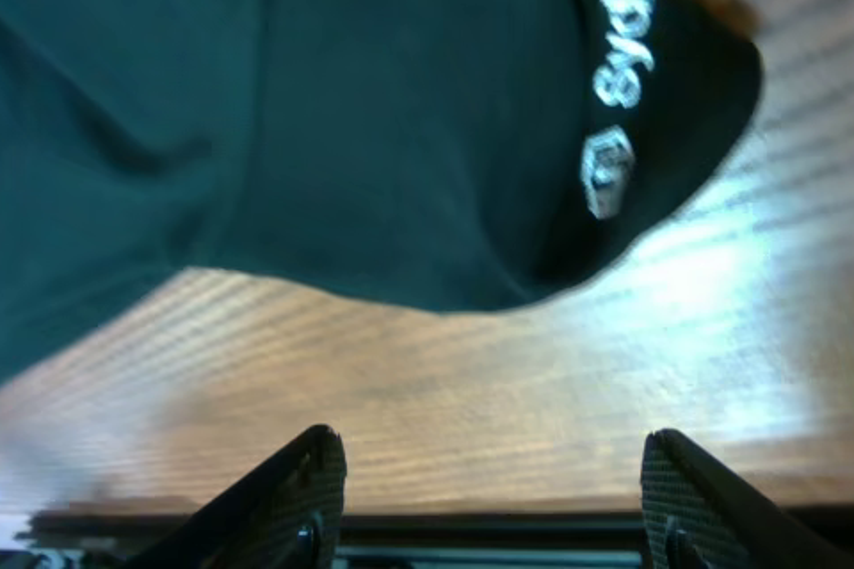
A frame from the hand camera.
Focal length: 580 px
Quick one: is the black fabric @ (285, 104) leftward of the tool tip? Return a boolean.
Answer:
True
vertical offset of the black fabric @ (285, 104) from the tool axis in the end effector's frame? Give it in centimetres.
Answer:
up 4.1
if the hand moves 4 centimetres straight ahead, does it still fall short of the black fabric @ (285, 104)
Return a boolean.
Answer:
True
